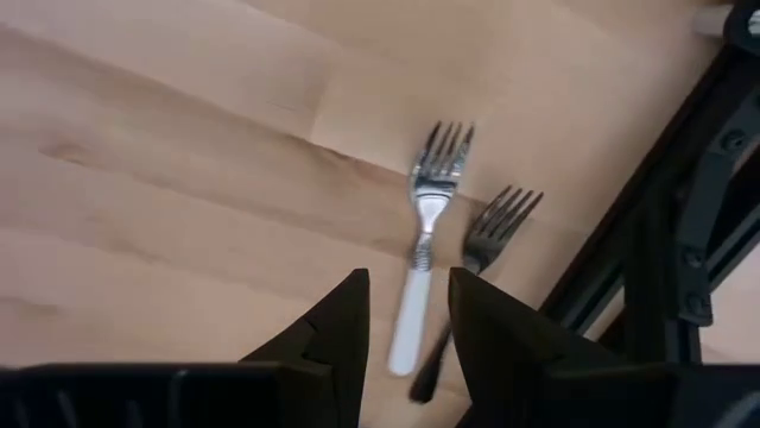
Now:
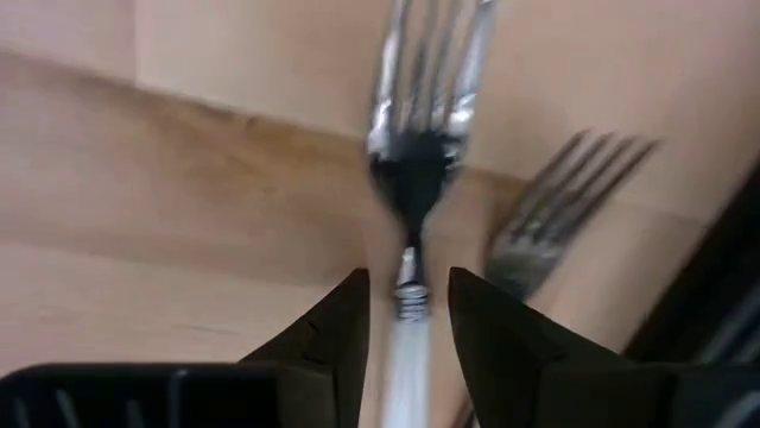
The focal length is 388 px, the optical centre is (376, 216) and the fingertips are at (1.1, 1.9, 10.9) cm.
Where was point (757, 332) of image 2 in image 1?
[606, 296]
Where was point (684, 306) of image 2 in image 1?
[572, 281]
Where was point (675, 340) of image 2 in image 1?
[563, 300]
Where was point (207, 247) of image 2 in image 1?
[322, 219]
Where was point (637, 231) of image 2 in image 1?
[547, 236]
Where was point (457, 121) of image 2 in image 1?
[453, 175]
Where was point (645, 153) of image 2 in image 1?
[540, 198]
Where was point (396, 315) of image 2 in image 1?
[412, 266]
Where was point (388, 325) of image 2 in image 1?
[407, 271]
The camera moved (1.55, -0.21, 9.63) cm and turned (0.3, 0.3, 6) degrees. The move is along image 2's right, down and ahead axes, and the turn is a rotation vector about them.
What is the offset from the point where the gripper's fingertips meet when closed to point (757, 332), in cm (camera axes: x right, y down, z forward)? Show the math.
Match in image 1: (606, 296)
Lens distortion: small
With the camera's turn undone = (606, 296) rotated by (-0.3, -0.3, -6) degrees = (611, 274)
Disparity in x = 611 − 757 = -146 px
Pixels from centre = 611 − 376 = 235 px
Depth = (focal length × move right − pixels from centre × move ahead) / disparity = (388 × 1.55 − 235 × 9.63) / (-146) = (601.4 − 2263.05) / (-146) = -1661.65 / (-146) = 11.4 cm
Right of the camera = (x − centre x) × depth / focal length = (757 − 376) × 11.4 / 388 = 11.2 cm
Down from the camera = (y − centre y) × depth / focal length = (332 − 216) × 11.4 / 388 = 3.4 cm
From the fingertips = (right, down, depth) − fingertips = (11.2, 3.4, 11.4) − (1.1, 1.9, 10.9) = (10.1, 1.5, 0.5) cm
If I closed now, would that point be between the fingertips? no
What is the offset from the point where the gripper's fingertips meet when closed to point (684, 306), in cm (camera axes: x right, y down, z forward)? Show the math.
Match in image 1: (572, 281)
Lens distortion: small
With the camera's turn undone = (572, 281) rotated by (-0.3, -0.3, -6) degrees = (575, 262)
Disparity in x = 575 − 684 = -109 px
Pixels from centre = 575 − 376 = 199 px
Depth = (focal length × move right − pixels from centre × move ahead) / disparity = (388 × 1.55 − 199 × 9.63) / (-109) = (601.4 − 1916.37) / (-109) = -1314.97 / (-109) = 12.1 cm
Right of the camera = (x − centre x) × depth / focal length = (684 − 376) × 12.1 / 388 = 9.6 cm
Down from the camera = (y − centre y) × depth / focal length = (306 − 216) × 12.1 / 388 = 2.8 cm
From the fingertips = (right, down, depth) − fingertips = (9.6, 2.8, 12.1) − (1.1, 1.9, 10.9) = (8.5, 0.9, 1.2) cm
If I closed now, would that point be between the fingertips? no
